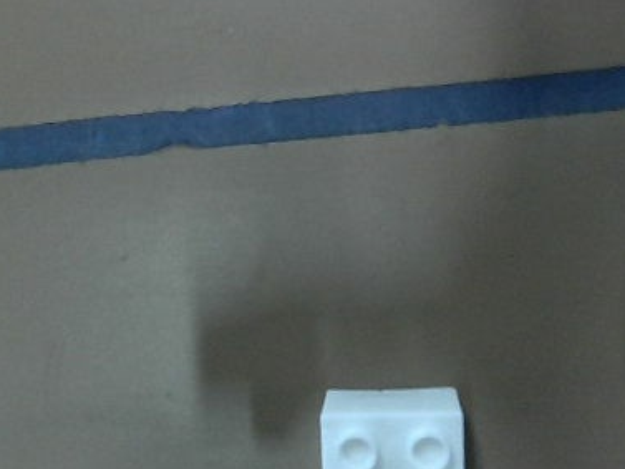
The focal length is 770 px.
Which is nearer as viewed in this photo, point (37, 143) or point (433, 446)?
point (433, 446)

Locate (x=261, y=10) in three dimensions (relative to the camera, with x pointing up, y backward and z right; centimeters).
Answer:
(5.3, -18.4, -1.2)

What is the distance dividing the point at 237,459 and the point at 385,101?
0.315 ft

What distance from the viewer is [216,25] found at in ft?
0.609

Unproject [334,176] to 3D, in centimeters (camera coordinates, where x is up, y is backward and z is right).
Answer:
(1.4, -18.5, 0.5)

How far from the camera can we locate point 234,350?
19.2cm

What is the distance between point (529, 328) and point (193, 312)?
0.083 metres

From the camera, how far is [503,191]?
181mm

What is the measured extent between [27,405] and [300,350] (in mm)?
71

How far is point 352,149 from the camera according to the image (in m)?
0.184

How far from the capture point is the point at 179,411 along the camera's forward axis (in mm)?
194

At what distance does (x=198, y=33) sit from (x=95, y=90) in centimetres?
2.9

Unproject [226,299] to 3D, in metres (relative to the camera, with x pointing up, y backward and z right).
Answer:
(-0.016, -0.191, -0.021)

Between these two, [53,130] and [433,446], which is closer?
[433,446]

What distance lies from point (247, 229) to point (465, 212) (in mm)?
53

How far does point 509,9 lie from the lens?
177 millimetres

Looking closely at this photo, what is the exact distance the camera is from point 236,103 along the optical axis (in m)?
0.186

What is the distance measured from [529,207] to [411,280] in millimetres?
33

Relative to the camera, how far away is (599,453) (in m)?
0.183

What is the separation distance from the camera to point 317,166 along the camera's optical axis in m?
0.186
